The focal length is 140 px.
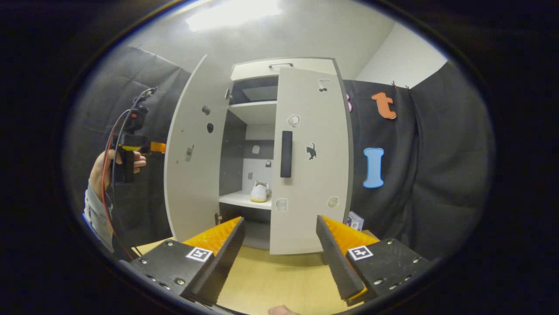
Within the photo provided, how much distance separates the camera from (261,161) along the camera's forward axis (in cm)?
79.4

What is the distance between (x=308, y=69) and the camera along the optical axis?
509mm

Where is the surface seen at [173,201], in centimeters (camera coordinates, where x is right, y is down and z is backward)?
(-28.5, 12.2, -27.8)

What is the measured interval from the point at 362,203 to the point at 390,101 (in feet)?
3.150

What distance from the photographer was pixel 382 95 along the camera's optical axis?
809mm

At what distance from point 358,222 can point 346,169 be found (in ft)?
0.971

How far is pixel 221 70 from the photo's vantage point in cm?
42.9

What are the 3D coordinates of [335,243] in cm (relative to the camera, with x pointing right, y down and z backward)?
(4.3, 7.3, -8.5)

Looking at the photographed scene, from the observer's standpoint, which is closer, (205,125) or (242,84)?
(205,125)

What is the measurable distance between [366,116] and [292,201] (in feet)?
3.047

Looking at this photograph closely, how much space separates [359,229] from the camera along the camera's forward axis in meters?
0.479

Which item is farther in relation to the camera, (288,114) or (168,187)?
(288,114)

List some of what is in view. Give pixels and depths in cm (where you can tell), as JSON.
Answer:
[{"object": "white shoe cabinet", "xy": [262, 70], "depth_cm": 54.3}, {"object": "small box", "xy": [355, 219], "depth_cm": 49.7}, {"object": "black handle", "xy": [286, 154], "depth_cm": 39.0}, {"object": "wooden table", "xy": [271, 285]}]

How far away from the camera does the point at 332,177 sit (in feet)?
1.393

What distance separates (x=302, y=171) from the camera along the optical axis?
1.380 ft

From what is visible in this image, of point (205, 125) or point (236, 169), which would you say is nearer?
point (205, 125)

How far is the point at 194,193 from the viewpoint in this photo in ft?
1.222

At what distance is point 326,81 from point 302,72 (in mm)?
106
